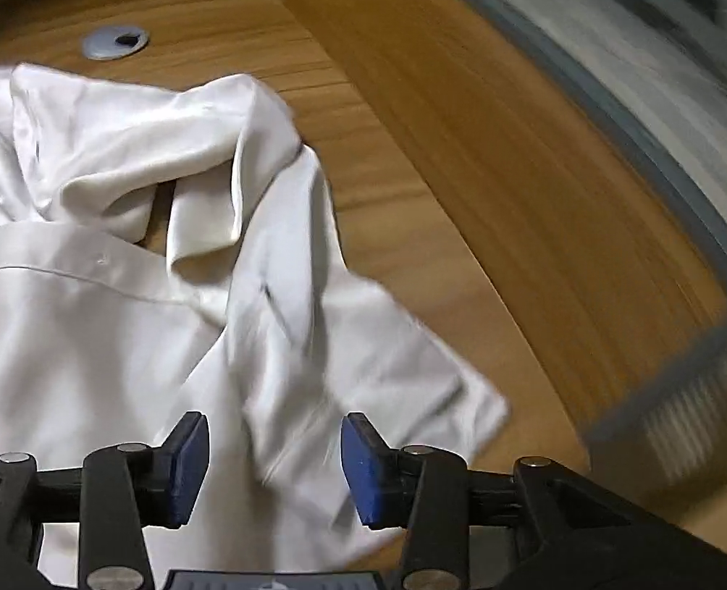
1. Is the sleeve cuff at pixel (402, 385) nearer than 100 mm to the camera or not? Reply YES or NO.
NO
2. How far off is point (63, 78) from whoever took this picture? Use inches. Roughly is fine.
12 in
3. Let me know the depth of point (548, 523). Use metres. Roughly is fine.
0.07 m
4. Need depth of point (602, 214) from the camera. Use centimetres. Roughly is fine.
24 cm
